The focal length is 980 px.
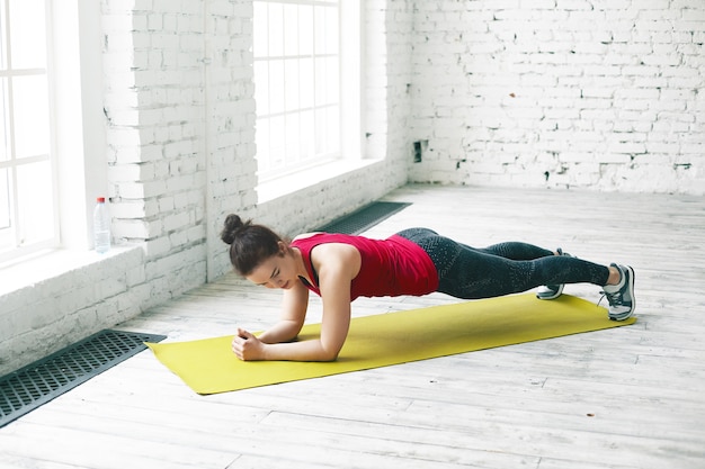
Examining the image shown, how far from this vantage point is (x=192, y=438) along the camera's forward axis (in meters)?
2.65

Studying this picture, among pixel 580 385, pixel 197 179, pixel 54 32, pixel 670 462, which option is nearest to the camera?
pixel 670 462

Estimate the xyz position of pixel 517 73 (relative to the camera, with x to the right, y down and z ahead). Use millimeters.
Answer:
(1206, -1177, 7145)

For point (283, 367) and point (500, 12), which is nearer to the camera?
point (283, 367)

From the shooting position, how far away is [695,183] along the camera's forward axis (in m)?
6.93

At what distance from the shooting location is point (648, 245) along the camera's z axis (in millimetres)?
5199

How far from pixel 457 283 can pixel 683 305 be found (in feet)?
3.72

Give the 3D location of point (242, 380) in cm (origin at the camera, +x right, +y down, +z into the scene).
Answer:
(-35, 46, 308)

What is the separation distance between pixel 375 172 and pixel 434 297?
2613 mm

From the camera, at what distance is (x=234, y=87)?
4.56 metres

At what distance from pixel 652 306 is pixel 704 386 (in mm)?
957

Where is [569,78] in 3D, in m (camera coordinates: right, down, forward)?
(1.56, -1.13, 7.05)

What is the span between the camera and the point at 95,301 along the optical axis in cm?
361

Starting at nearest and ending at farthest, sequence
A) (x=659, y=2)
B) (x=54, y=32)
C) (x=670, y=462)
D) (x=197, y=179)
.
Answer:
(x=670, y=462)
(x=54, y=32)
(x=197, y=179)
(x=659, y=2)

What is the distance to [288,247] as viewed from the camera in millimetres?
3135

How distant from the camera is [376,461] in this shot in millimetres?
2482

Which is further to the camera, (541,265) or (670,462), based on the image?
(541,265)

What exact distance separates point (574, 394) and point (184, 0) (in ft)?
7.56

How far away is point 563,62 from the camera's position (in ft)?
23.1

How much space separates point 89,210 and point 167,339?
23.7 inches

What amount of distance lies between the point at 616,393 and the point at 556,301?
108 centimetres

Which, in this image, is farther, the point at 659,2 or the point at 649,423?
the point at 659,2

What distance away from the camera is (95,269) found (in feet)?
11.8
